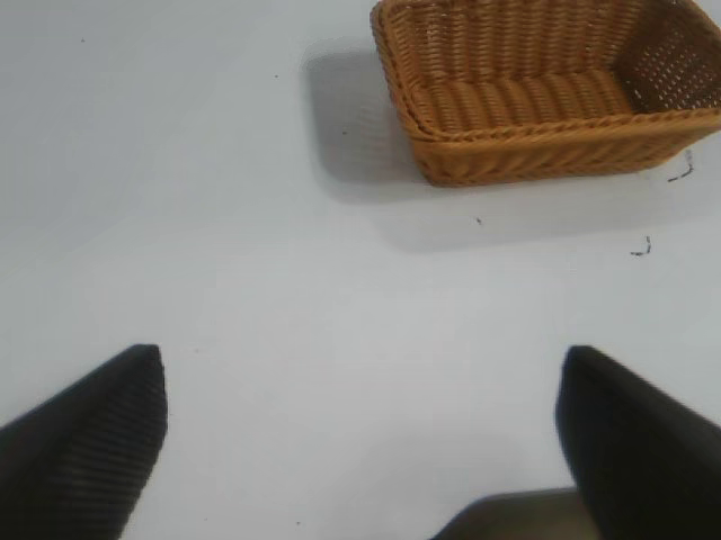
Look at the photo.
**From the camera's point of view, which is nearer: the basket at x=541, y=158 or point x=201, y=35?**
the basket at x=541, y=158

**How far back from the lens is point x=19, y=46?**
52.5cm

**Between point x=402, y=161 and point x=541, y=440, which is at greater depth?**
point x=402, y=161

